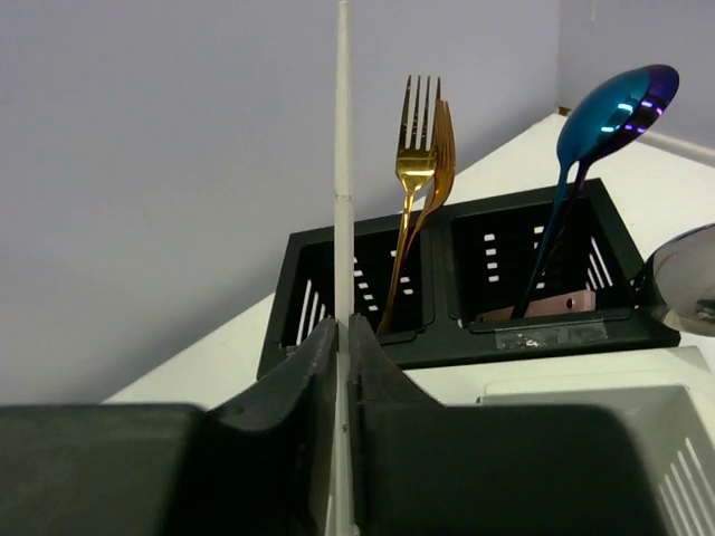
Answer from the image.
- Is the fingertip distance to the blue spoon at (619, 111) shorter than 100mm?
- no
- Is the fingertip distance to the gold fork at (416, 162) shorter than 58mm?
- no
